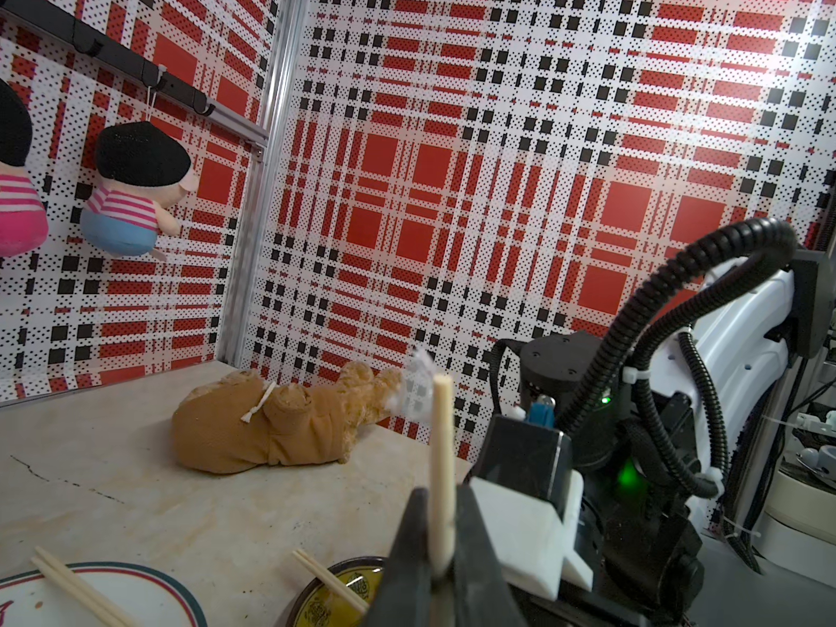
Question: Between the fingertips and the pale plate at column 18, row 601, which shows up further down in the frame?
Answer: The pale plate at column 18, row 601 is further down in the frame.

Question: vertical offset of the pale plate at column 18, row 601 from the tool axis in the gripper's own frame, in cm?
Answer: The up/down offset of the pale plate at column 18, row 601 from the tool axis, in the gripper's frame, is 20.0 centimeters down.

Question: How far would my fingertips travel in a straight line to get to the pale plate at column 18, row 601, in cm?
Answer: The distance from the fingertips to the pale plate at column 18, row 601 is 36.4 centimeters.

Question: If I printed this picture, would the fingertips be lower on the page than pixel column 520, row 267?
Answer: Yes.

